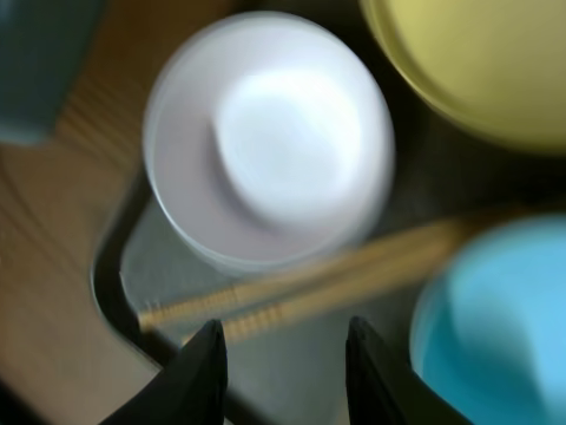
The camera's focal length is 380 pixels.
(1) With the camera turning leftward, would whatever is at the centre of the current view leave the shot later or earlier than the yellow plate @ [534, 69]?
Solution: later
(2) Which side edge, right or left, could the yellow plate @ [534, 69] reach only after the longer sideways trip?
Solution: left
